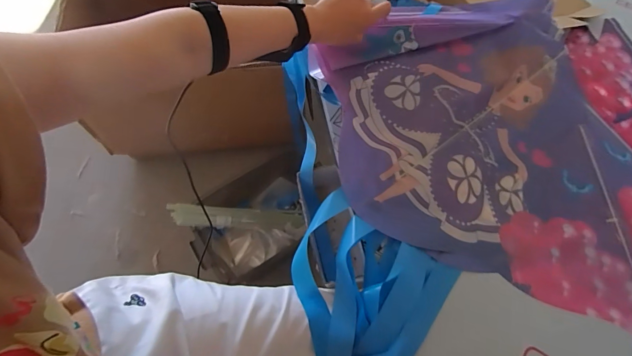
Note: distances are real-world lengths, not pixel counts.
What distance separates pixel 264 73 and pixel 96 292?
59.3cm

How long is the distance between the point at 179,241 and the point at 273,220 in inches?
13.62

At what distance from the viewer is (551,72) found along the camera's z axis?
655 mm

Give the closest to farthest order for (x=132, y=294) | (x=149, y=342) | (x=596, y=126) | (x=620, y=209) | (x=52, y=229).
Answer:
(x=149, y=342)
(x=132, y=294)
(x=620, y=209)
(x=596, y=126)
(x=52, y=229)

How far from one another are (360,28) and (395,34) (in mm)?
98

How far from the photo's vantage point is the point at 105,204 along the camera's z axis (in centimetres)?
111.4

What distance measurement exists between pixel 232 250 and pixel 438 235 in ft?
2.128

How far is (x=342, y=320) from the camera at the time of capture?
544 mm

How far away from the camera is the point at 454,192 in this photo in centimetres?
60.3

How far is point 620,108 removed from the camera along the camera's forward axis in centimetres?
68.2

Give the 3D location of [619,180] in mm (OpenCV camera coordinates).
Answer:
(528, 4, 591)

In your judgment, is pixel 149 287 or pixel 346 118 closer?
pixel 149 287

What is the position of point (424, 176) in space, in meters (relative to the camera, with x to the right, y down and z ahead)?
(0.191, -0.002, 0.600)

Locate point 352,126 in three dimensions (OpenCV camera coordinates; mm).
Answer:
(66, -91, 605)

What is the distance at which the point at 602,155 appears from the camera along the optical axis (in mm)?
610

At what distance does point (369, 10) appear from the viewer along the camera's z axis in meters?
0.520

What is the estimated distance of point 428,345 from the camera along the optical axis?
1.880ft

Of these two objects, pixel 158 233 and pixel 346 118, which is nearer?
pixel 346 118

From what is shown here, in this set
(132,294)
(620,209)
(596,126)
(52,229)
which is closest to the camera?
(132,294)

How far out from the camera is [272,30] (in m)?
0.440

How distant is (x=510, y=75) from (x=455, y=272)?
36.4cm

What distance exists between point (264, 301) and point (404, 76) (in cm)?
45.3
